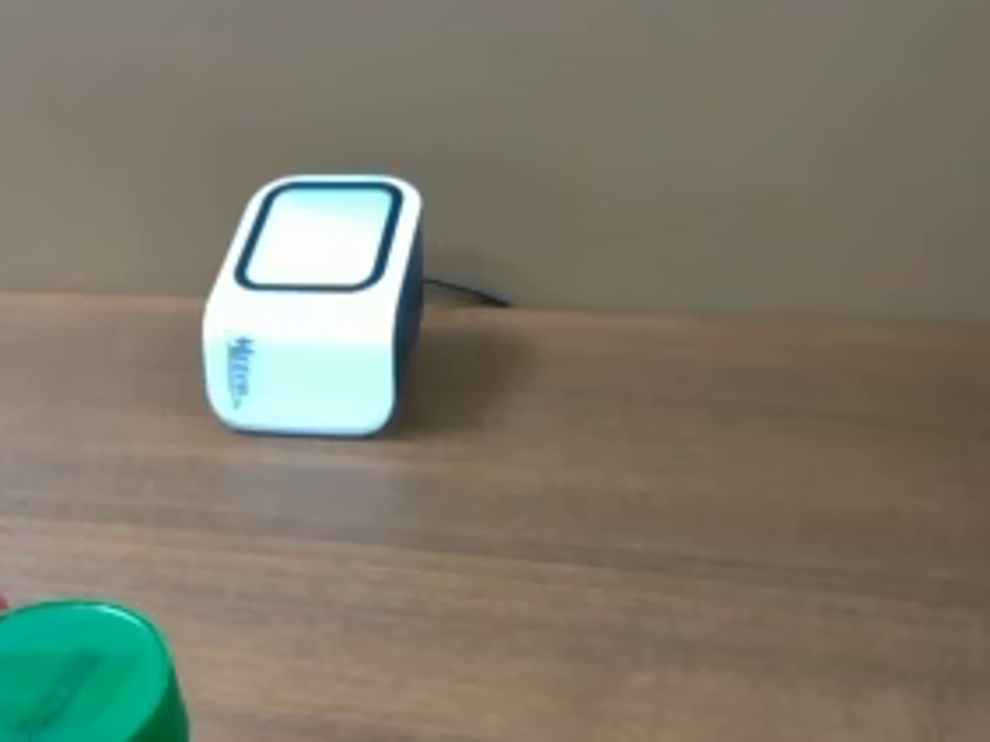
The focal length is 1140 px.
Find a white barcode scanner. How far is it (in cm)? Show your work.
Location: (316, 295)
Endpoints: (208, 306), (418, 306)
Apparent span = 418 − 208 = 210 px
Actual span ≈ 9.6 cm
Depth = focal length × actual span ÷ apparent span = 1140 × 9.6 ÷ 210 = 52.1 cm
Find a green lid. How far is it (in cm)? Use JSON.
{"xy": [43, 691], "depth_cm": 23.2}
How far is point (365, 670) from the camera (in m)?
0.379
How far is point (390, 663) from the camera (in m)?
0.382
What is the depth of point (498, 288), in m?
0.650
